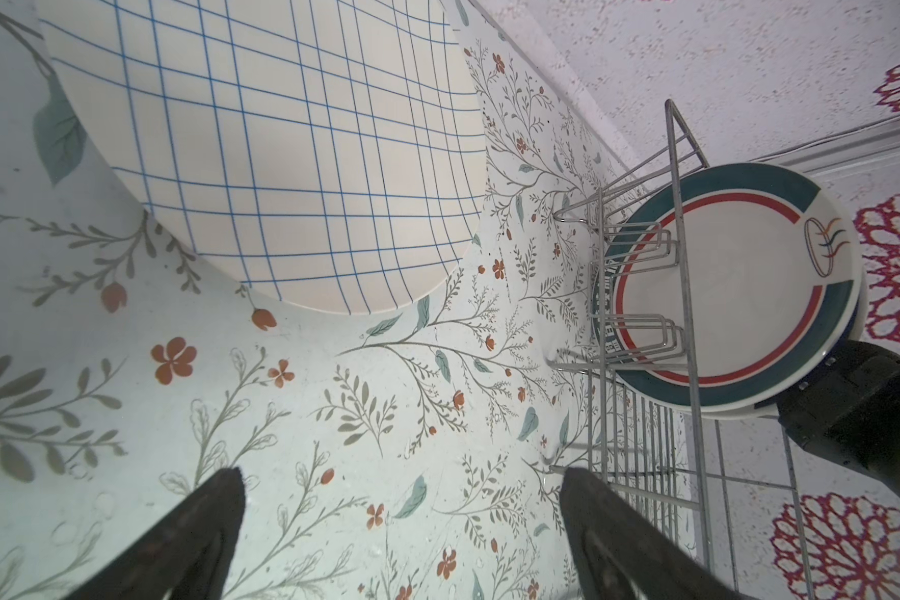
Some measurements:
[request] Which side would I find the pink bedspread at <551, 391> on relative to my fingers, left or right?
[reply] I can't find the pink bedspread in this picture.
